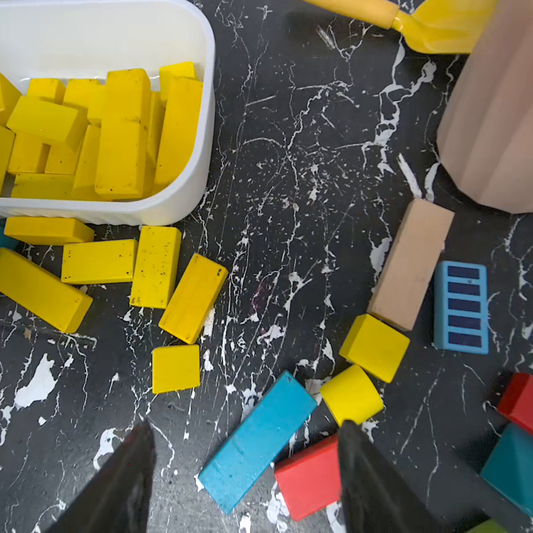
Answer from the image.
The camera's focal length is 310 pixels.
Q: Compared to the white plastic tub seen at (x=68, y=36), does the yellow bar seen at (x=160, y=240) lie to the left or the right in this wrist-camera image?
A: right
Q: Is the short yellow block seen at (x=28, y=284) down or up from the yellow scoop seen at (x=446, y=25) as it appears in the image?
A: down
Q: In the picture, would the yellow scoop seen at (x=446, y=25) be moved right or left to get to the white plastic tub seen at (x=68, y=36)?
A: left
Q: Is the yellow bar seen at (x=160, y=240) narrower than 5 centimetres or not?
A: yes
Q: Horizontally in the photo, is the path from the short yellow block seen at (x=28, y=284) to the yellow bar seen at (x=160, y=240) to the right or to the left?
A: right
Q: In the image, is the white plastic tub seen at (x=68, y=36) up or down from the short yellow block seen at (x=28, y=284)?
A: up
